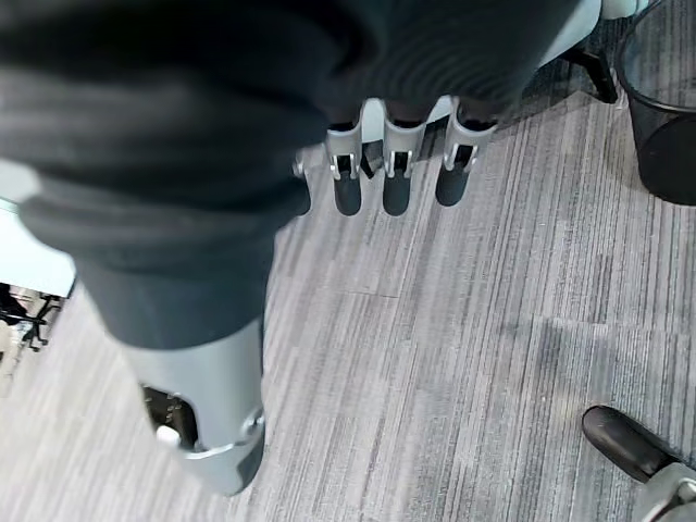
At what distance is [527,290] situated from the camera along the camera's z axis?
633mm

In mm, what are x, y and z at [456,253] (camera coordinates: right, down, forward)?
(266, -51, 742)

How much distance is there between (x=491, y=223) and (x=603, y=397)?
0.364 m

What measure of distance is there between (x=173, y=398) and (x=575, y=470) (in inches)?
25.64

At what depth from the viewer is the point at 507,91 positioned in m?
0.074

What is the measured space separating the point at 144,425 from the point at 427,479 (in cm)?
115.6

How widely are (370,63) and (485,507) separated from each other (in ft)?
2.286

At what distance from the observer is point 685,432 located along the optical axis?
1.487ft

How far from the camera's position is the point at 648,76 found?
62.9 centimetres

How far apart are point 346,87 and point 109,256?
2.05 inches

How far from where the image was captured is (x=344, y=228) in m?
0.993

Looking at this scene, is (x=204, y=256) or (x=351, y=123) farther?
(x=351, y=123)

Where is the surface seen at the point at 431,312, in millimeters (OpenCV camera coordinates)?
(209, 75, 730)

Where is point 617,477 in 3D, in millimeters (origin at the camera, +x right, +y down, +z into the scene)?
(403, 285, 483)

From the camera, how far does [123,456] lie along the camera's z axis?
1337mm

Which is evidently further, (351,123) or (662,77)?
(662,77)

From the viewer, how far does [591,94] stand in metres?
0.684

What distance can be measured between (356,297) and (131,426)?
1.150 meters

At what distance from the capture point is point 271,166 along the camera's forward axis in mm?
62

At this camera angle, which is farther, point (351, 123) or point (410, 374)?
point (410, 374)

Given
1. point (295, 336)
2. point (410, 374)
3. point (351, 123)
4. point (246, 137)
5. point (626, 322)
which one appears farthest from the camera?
point (295, 336)

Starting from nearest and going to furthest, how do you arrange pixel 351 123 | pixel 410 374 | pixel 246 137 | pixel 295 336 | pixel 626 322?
pixel 246 137, pixel 351 123, pixel 626 322, pixel 410 374, pixel 295 336

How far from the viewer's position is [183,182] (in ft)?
0.178
